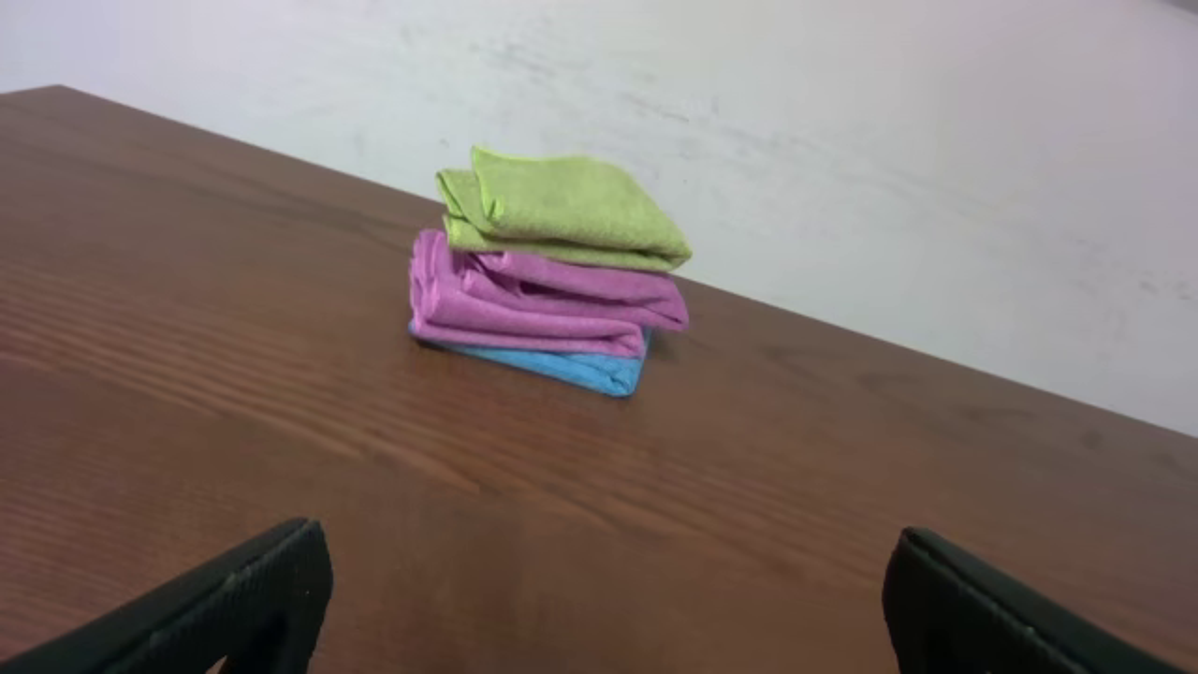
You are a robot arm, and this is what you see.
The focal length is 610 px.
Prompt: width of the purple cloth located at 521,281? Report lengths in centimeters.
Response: About 3.2 centimeters.

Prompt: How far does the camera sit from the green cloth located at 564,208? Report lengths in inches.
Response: About 15.8 inches.

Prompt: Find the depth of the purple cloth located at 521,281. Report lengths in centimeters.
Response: About 39.1 centimeters.

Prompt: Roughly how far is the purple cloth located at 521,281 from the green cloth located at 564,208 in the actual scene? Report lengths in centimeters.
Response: About 5.7 centimeters.

